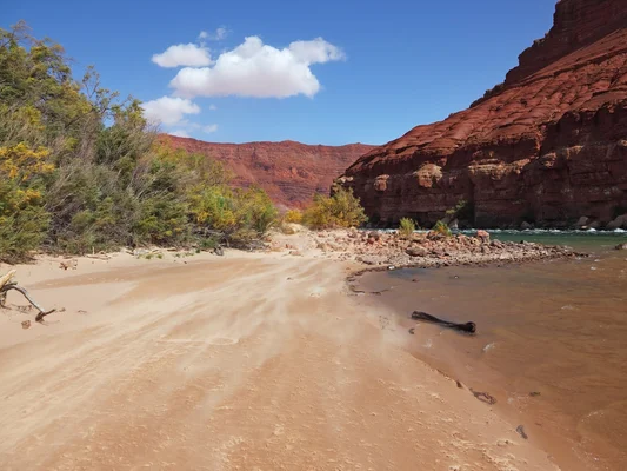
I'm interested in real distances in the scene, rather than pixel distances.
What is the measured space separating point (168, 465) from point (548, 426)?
82.6 inches

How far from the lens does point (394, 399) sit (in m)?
2.47

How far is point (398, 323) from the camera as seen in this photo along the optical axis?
14.9ft

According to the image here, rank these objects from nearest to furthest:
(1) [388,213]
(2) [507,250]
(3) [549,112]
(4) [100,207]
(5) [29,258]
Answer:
(5) [29,258]
(4) [100,207]
(2) [507,250]
(3) [549,112]
(1) [388,213]

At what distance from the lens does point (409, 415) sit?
2.27 metres

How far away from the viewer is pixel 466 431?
6.94ft

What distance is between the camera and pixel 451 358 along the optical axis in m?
3.38

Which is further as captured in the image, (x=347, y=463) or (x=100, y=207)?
(x=100, y=207)

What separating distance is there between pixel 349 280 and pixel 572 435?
5481mm

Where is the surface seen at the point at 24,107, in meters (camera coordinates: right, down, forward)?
(-6.66, -2.94, 8.72)

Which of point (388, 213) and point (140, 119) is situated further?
point (388, 213)

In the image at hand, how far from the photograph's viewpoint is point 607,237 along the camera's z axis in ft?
66.6

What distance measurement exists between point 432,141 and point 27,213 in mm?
47472

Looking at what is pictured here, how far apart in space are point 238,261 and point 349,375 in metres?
7.10

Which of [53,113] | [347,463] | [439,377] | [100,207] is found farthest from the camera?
[53,113]

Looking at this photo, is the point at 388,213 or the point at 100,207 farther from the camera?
the point at 388,213

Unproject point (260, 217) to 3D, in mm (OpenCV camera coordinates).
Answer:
(-1861, -640, 13341)

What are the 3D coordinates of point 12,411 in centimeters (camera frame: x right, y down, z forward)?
(-169, 99, 213)

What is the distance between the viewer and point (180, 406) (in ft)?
7.41

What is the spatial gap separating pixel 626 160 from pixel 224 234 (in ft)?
103

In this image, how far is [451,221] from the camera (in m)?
40.8

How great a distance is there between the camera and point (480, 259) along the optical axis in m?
10.6

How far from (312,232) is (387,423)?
56.1 ft
